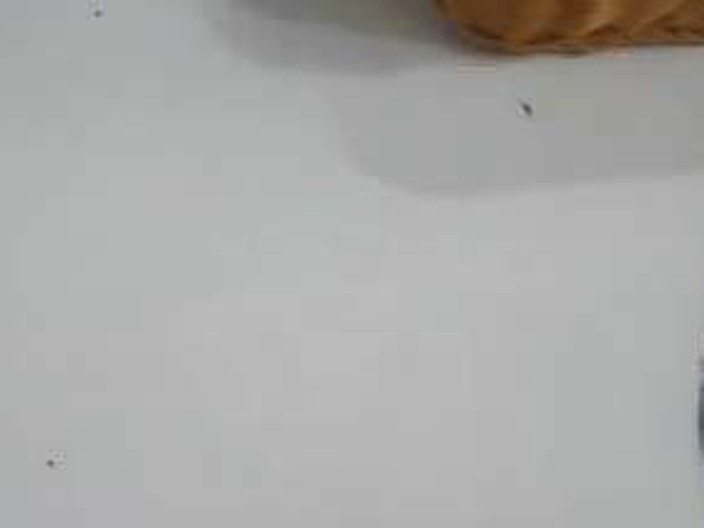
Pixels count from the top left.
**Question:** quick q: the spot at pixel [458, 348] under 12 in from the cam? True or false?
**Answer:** False

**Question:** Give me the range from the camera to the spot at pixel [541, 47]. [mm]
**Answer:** Close to 464 mm.

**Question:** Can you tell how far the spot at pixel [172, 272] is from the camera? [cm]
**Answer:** The spot at pixel [172, 272] sits about 41.1 cm away.

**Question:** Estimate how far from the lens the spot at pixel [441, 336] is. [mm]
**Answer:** Roughly 408 mm.

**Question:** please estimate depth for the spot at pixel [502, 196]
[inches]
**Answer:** Estimated at 17.2 in.

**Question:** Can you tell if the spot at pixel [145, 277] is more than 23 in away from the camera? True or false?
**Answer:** False

